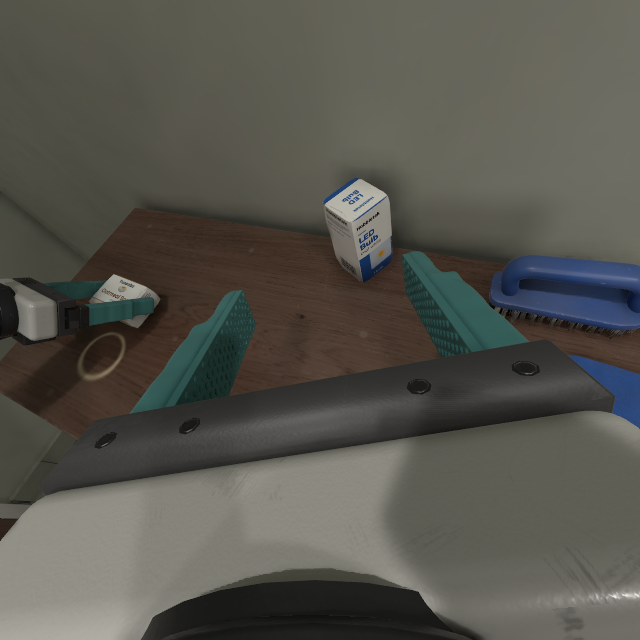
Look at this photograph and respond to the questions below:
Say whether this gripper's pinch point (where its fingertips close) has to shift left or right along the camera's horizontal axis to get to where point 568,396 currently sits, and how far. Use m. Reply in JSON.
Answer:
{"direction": "right", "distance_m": 0.040}

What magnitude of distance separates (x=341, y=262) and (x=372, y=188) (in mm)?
120

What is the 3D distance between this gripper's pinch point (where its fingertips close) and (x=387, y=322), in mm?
266

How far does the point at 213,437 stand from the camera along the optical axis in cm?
6.8

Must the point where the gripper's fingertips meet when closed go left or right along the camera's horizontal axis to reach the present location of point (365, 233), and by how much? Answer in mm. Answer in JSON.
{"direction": "right", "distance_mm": 53}

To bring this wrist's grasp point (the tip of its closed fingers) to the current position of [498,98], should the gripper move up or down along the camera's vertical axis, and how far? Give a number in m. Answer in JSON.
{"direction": "up", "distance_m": 0.184}

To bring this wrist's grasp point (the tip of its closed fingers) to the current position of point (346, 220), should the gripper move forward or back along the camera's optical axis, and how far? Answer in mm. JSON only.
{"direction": "forward", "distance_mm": 199}

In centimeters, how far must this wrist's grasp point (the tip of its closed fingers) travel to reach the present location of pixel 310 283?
31.7

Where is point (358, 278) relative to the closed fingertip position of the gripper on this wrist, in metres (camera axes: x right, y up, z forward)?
(0.053, 0.044, 0.291)

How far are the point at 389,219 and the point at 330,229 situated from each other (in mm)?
77

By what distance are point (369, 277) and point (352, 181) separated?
0.13m

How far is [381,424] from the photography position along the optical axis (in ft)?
0.20

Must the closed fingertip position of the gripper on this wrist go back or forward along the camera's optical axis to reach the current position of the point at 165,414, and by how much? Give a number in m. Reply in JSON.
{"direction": "back", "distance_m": 0.106}

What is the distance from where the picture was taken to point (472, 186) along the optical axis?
38.2 centimetres

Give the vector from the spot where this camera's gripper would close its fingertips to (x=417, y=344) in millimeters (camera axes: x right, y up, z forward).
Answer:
(118, -46, 226)

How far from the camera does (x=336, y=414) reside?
6.6 cm

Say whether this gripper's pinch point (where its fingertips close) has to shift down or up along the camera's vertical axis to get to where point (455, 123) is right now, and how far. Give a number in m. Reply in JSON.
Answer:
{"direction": "up", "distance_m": 0.181}

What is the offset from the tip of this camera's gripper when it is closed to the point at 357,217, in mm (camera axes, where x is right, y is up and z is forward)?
(40, 102, 196)

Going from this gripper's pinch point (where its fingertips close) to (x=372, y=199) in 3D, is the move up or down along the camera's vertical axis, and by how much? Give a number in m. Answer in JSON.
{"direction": "up", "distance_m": 0.126}

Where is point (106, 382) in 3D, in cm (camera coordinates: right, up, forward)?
(-31.7, -9.3, 49.2)
